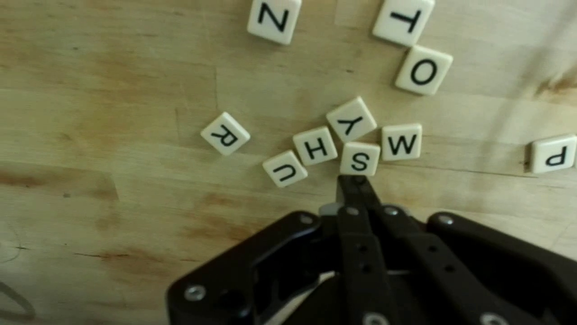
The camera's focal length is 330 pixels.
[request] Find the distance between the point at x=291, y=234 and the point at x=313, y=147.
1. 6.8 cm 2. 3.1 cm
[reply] 1.
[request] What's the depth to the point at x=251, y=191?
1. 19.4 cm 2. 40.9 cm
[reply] 1.
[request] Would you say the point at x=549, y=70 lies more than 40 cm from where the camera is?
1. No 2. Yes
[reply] 1.
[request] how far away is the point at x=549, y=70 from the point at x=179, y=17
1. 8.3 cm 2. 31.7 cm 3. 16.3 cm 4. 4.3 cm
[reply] 3.
